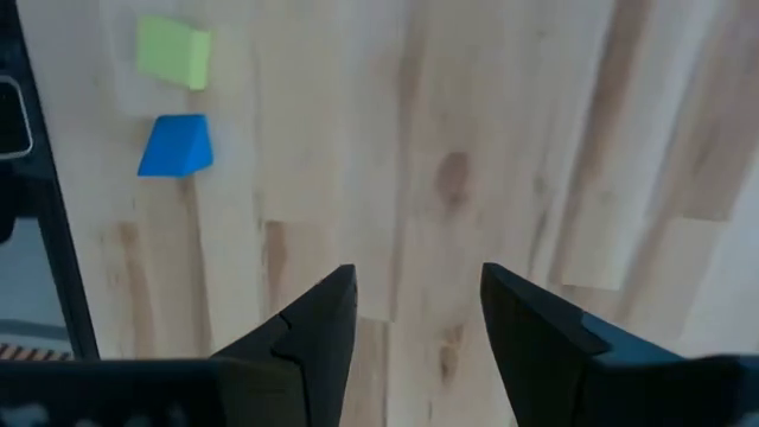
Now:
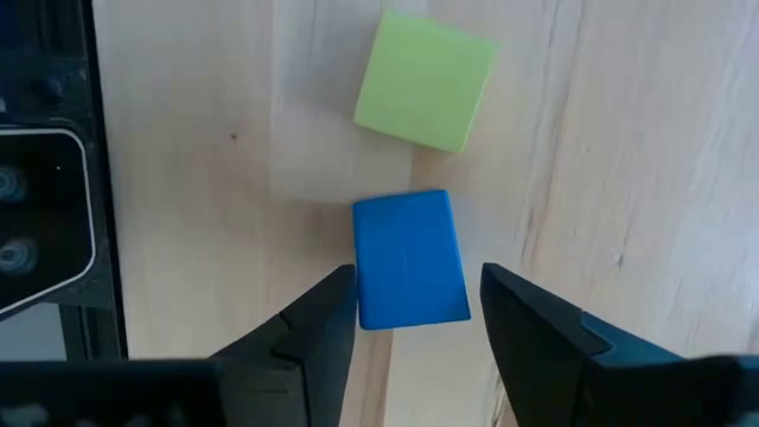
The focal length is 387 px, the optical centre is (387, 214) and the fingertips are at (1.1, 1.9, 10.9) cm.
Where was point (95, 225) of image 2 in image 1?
[30, 125]
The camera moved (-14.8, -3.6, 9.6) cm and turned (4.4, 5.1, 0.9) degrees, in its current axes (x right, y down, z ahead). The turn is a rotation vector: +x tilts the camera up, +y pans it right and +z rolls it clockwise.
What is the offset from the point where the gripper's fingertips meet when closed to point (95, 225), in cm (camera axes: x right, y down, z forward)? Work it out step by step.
Same point in image 1: (30, 125)
Lens distortion: too large to triangulate
Estimated depth: about 11.3 cm
Right of the camera: about -8.7 cm
Down from the camera: about 0.4 cm
Offset = (right, down, depth) - fingertips = (-8.7, 0.4, 11.3) - (1.1, 1.9, 10.9) = (-9.8, -1.5, 0.4) cm
If I closed now, would that point be between the fingertips? no
